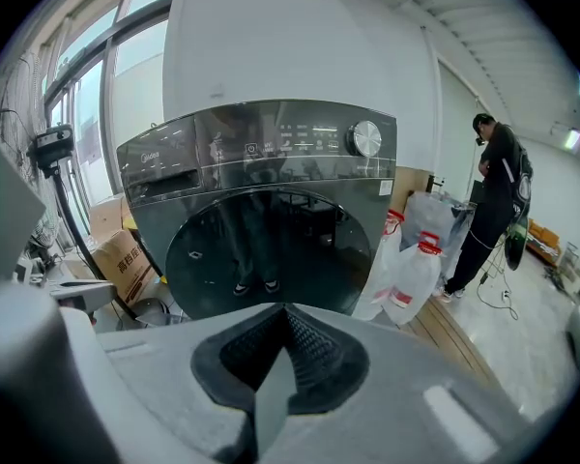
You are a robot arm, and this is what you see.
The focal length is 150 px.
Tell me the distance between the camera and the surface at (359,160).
239 millimetres

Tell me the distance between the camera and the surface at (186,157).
190 millimetres

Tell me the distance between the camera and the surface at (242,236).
256 millimetres

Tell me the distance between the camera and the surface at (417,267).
557 millimetres

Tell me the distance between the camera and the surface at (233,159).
204 millimetres

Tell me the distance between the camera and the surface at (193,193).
219 millimetres

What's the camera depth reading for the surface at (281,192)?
234 millimetres

